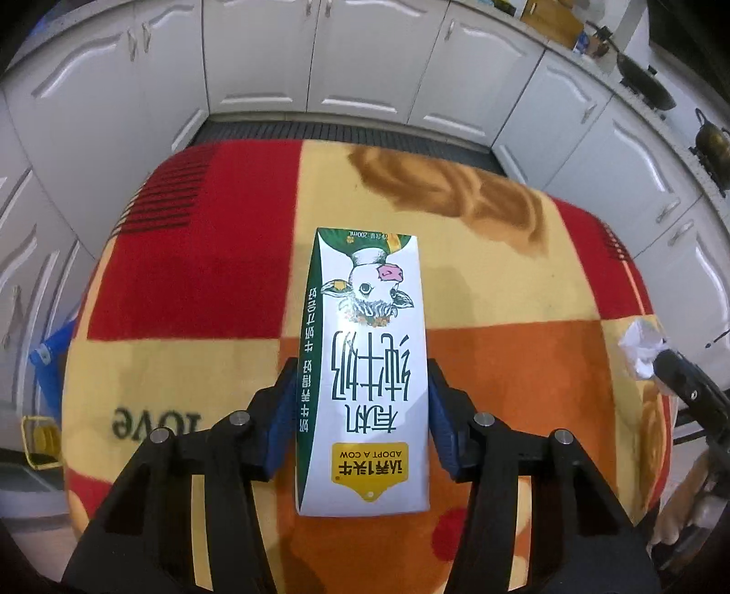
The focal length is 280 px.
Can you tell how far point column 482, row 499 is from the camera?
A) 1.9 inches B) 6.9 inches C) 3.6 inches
A
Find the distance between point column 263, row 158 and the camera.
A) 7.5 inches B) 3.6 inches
A
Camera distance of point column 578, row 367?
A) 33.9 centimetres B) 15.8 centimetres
B
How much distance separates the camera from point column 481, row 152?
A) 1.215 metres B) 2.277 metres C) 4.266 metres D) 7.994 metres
A
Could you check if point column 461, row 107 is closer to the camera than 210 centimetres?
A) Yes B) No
A
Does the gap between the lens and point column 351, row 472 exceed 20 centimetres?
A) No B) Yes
A
